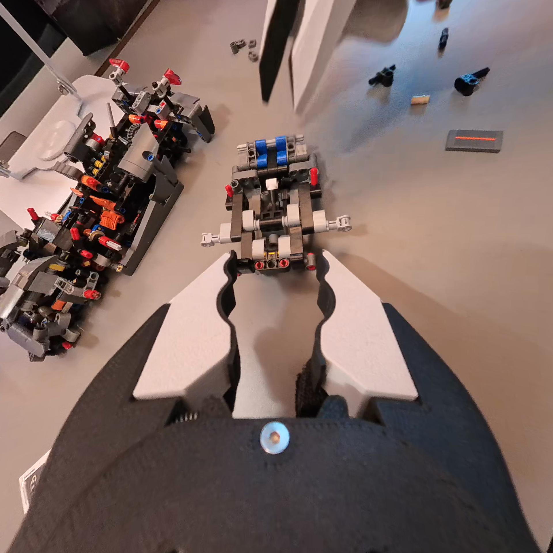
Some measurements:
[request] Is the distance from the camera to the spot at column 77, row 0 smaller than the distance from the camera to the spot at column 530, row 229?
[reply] no
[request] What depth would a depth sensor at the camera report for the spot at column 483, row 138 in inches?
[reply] 6.5
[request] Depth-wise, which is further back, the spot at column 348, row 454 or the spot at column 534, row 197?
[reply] spot at column 534, row 197
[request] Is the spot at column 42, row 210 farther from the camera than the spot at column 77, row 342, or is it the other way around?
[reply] spot at column 42, row 210
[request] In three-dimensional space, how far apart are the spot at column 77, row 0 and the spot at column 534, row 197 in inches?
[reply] 22.2
